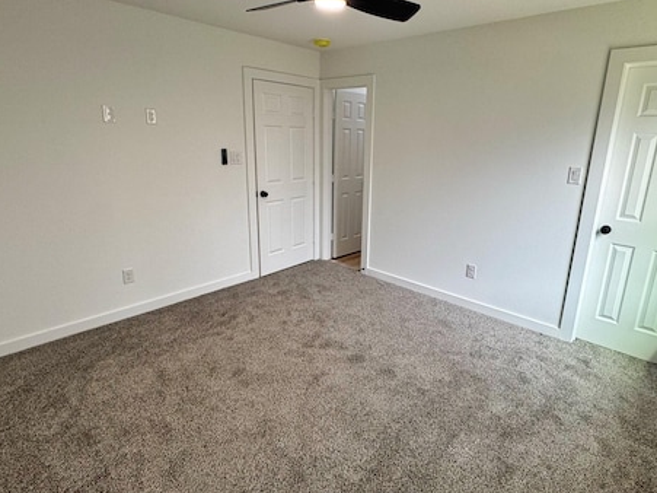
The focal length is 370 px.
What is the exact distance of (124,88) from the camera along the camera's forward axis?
2.72 m

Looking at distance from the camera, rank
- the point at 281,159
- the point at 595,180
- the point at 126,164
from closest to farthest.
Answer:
the point at 595,180 → the point at 126,164 → the point at 281,159

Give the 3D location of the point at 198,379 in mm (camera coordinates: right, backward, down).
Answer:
(-763, -2329, 791)

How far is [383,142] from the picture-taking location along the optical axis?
3456 mm

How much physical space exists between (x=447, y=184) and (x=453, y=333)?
1.23 meters

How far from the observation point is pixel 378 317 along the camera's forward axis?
3.07 meters

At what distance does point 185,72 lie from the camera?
117 inches

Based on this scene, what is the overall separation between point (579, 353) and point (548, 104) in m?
1.74

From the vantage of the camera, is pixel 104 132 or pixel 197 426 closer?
pixel 197 426

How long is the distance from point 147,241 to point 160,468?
185 centimetres

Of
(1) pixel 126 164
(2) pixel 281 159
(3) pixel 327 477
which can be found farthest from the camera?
(2) pixel 281 159

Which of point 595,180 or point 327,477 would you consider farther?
point 595,180

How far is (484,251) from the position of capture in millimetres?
2994

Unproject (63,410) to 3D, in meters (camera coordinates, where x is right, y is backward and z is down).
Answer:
(-1.38, -2.09, 0.85)

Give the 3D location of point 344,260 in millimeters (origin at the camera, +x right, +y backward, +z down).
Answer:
(219, -4537, 155)

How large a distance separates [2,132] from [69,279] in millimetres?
1017

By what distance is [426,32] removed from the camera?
9.55ft

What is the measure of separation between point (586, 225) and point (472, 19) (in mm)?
1654

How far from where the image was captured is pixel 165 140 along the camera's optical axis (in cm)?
299

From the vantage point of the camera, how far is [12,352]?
262 cm

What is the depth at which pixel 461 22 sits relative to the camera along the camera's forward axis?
2616 millimetres

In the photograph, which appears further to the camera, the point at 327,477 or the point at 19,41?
the point at 19,41

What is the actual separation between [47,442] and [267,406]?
3.31 ft
